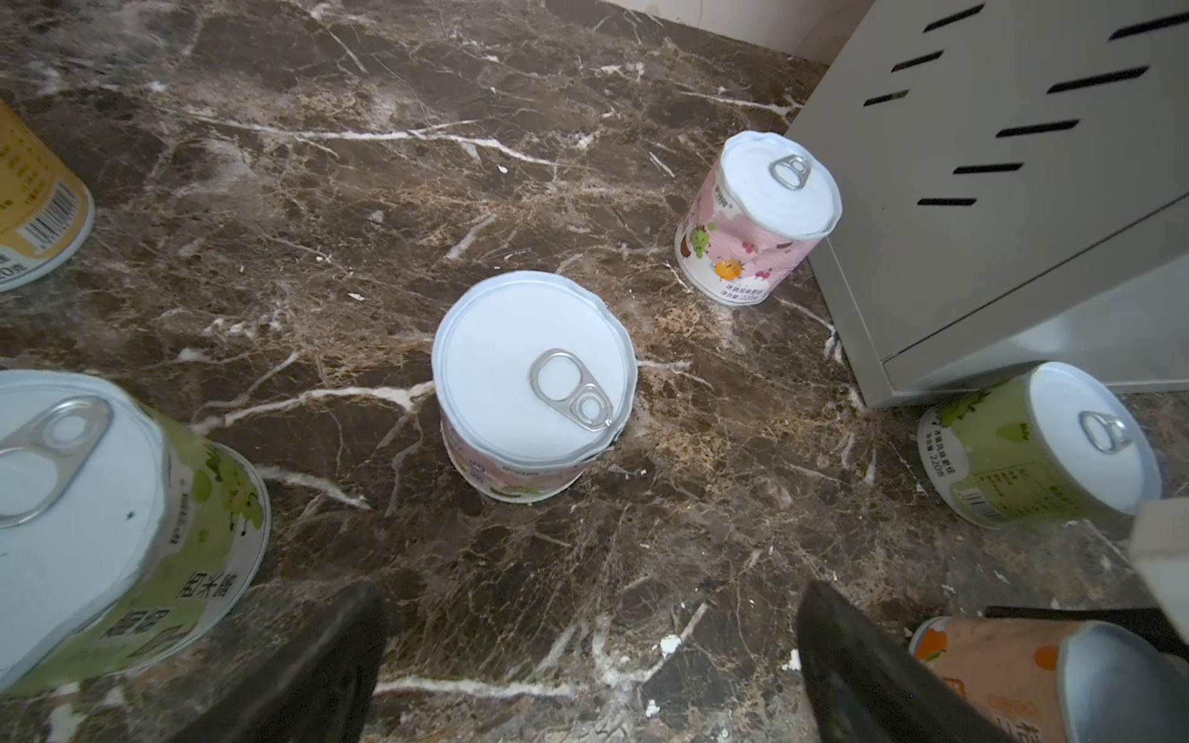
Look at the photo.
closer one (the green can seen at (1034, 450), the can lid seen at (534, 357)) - The can lid
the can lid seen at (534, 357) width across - 2.9 in
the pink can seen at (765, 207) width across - 2.6 in
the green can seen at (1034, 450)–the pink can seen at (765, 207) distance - 6.8 in
